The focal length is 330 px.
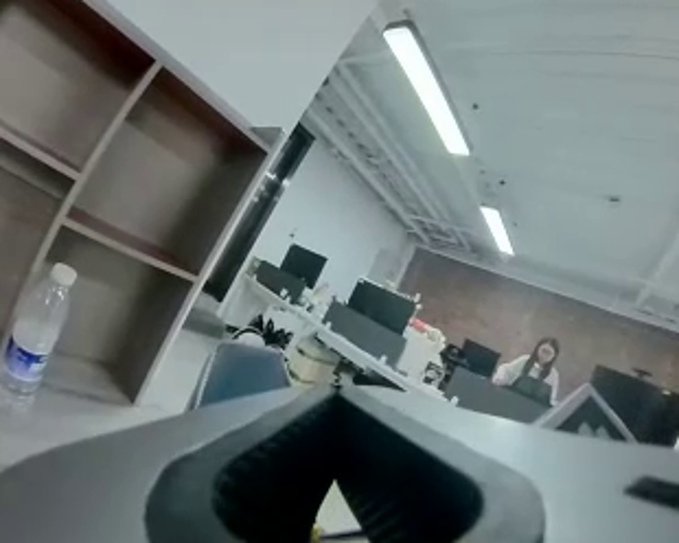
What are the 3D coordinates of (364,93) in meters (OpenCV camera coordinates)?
(0.224, -1.532, 2.587)

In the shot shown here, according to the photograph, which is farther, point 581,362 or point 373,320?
point 581,362

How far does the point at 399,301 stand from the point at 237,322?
1949 millimetres

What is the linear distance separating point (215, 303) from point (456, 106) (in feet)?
9.946

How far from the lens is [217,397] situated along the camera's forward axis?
31.25 inches

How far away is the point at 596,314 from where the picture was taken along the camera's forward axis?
371.4cm

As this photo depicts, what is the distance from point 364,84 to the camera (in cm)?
257.5

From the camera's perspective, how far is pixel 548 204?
9.621ft

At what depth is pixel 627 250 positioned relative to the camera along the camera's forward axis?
2.836 metres

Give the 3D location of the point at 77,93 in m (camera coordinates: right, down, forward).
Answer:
(-0.419, -0.274, 0.394)

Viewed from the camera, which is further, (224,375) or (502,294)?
(502,294)

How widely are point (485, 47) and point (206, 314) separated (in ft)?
11.091

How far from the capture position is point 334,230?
418.1 cm

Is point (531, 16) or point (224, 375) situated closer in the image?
point (224, 375)

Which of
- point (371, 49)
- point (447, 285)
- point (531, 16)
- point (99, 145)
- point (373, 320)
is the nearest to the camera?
point (99, 145)

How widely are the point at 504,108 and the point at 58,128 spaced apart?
257.6cm

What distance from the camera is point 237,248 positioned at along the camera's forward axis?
11.462 ft

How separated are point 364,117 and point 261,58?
254.1 centimetres

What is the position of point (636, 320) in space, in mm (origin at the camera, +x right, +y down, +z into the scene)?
(3745, 722, 3416)

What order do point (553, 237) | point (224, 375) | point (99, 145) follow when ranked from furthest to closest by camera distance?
1. point (553, 237)
2. point (224, 375)
3. point (99, 145)

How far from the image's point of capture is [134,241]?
0.512m

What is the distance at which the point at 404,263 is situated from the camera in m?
5.195

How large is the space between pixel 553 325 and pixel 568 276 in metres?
0.682
